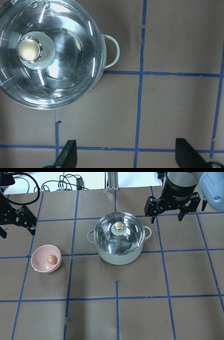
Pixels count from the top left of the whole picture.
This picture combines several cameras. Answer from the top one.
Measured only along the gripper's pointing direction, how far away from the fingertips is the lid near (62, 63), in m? 0.231 meters
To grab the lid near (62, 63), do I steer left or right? Left
